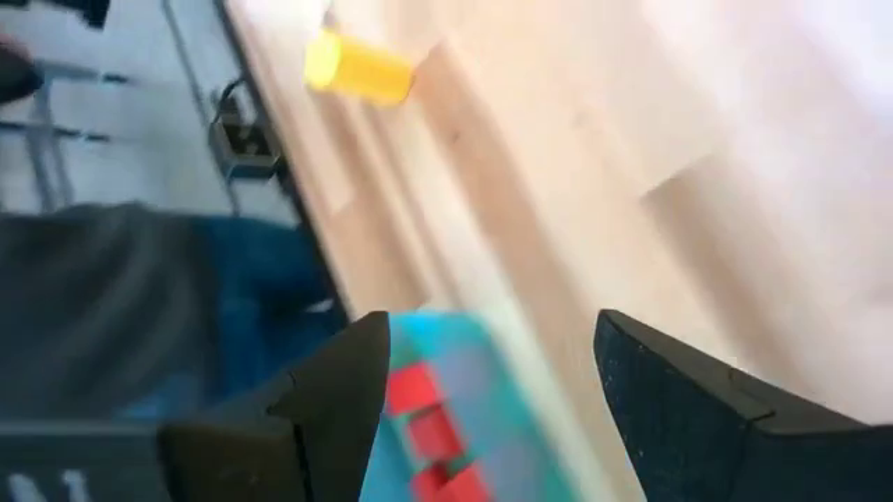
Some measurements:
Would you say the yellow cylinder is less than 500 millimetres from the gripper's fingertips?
yes
